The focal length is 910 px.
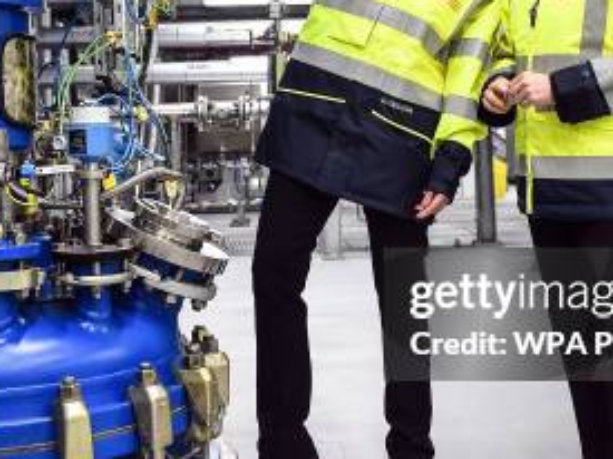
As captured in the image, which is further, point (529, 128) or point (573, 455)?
point (573, 455)

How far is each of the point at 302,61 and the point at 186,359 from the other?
26.8 inches

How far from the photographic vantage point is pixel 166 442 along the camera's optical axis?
160 cm

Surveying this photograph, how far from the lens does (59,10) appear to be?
7.55 metres

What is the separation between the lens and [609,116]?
70.9 inches

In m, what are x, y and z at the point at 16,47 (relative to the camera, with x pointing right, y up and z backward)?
(-0.59, 0.37, -1.81)

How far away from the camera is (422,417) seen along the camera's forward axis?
212cm

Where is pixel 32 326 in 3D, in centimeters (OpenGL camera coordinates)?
(-48, -17, -158)

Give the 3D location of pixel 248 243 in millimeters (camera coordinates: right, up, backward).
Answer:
(-484, -116, -7584)

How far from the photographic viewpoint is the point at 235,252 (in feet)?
23.9

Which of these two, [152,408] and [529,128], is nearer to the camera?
[152,408]

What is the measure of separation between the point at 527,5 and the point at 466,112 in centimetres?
27

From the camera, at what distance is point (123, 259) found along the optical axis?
1666 millimetres

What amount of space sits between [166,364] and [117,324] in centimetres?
13

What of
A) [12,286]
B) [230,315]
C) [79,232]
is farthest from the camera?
[230,315]

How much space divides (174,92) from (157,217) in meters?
9.27

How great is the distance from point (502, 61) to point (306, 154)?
49 cm

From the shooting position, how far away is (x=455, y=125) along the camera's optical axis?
193 cm

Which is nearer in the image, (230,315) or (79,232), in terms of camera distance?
(79,232)

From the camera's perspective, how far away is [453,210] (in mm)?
9789

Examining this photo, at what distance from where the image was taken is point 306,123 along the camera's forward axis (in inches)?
76.5

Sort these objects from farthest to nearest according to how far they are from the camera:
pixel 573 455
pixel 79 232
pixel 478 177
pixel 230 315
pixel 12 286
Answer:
pixel 478 177 → pixel 230 315 → pixel 573 455 → pixel 79 232 → pixel 12 286

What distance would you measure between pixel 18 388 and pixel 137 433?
0.22m
